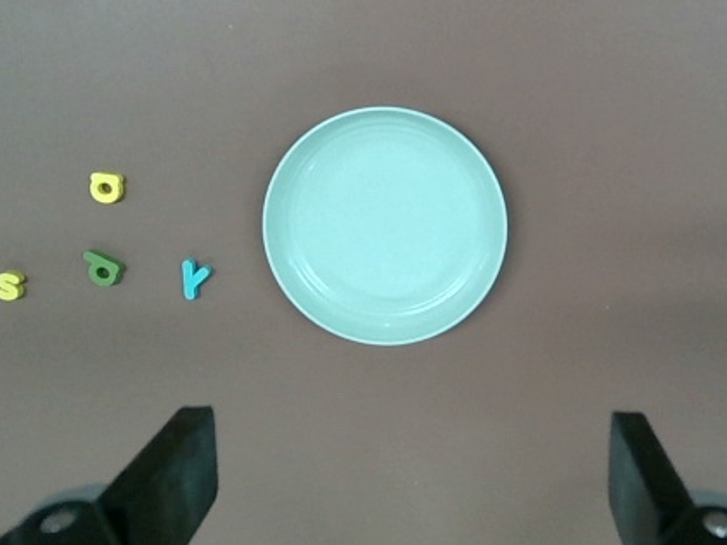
To fit around the green plate @ (386, 227), the fingers should spread 20 cm.
The depth at the green plate @ (386, 227) is 57 cm.
